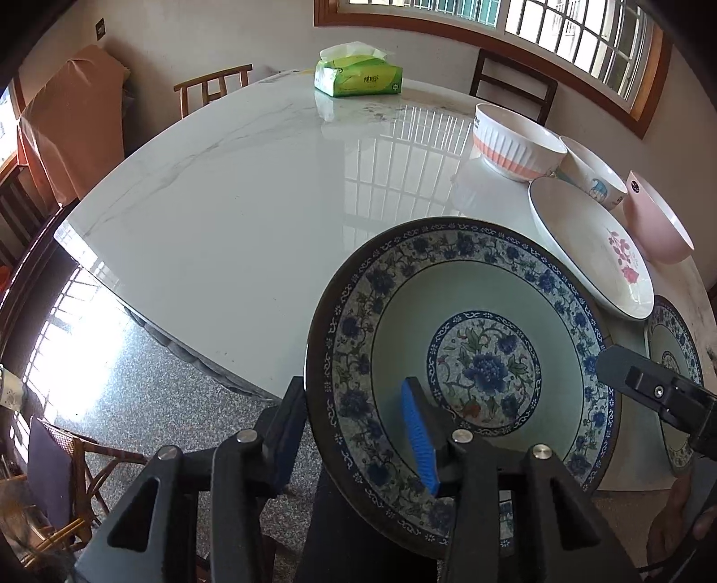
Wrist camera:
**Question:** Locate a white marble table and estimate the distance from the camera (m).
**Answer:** [247, 189], 0.209 m

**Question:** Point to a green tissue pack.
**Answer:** [359, 76]

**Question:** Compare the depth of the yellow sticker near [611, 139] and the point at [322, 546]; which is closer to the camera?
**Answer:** Can't see any yellow sticker

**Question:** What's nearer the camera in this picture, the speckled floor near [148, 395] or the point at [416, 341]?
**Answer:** The point at [416, 341]

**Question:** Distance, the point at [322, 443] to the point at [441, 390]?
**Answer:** 0.065 m

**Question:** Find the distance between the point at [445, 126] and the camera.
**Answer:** 0.304 m

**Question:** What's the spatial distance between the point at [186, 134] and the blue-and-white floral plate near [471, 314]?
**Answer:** 0.437 m

